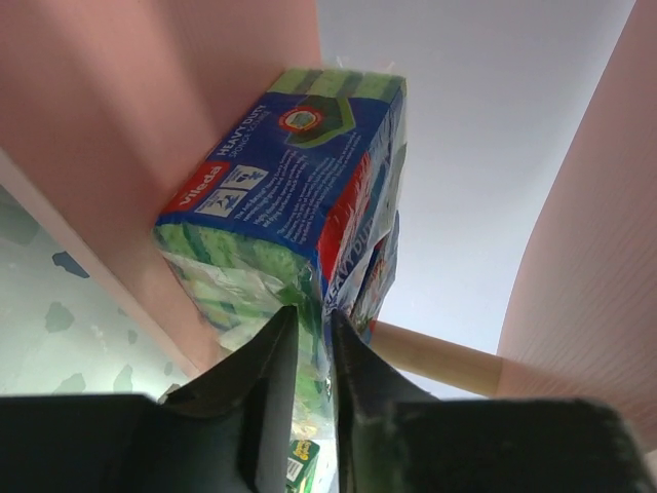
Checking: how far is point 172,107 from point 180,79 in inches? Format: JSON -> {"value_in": 0.4}
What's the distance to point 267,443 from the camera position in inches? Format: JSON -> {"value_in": 3.0}
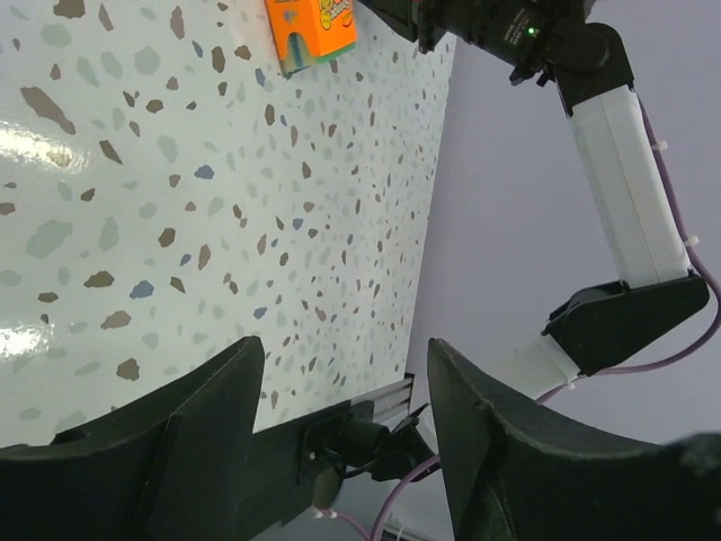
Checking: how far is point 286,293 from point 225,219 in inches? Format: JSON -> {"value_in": 4.7}
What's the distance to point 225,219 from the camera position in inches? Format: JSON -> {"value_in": 14.6}
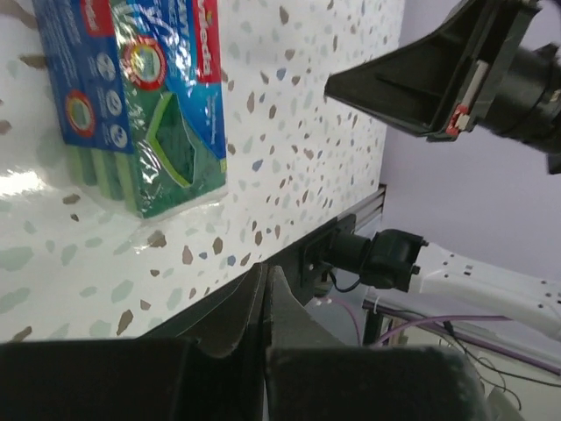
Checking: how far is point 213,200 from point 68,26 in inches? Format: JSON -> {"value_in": 7.1}
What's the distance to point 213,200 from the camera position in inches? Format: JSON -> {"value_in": 12.8}
